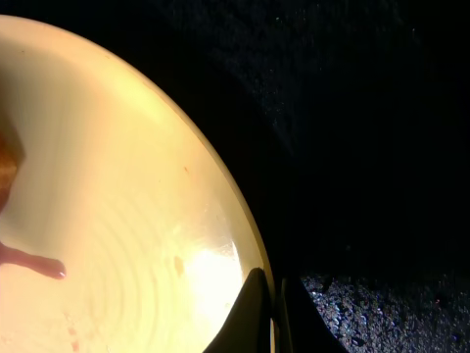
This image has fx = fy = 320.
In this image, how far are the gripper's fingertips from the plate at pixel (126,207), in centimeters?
5.4 cm

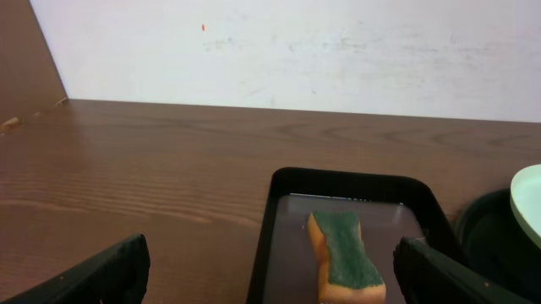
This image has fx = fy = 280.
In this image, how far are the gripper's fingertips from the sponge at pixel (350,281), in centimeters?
16.9 cm

